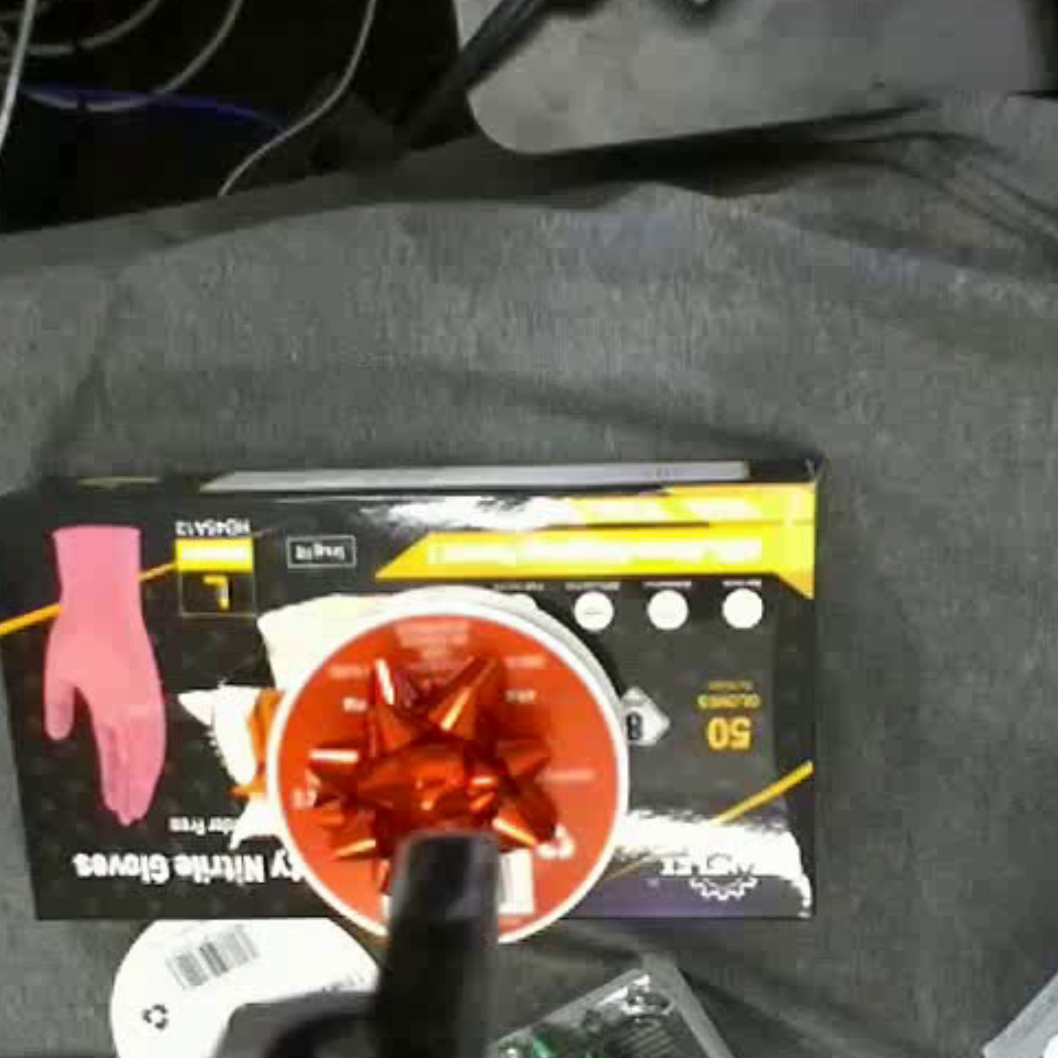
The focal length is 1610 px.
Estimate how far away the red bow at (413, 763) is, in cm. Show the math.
True size ≈ 5.8 cm
Edge pixels: (317, 787), (524, 737)
Size in pixels = sqrt((524 - 317)^2 + (787 - 737)^2) = 213 px
Depth = focal length * true size / size in pixels = 1610 * 5.8 / 213 = 43.8 cm
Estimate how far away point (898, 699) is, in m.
0.516
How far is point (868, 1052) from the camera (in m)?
0.551
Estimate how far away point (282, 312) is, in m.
0.492
